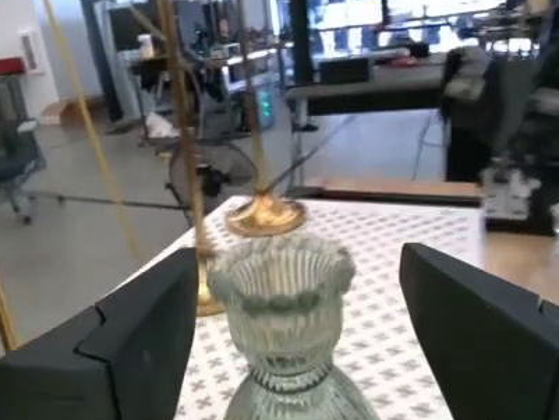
the vase at (285, 303) separation from fingertips	1.0 in
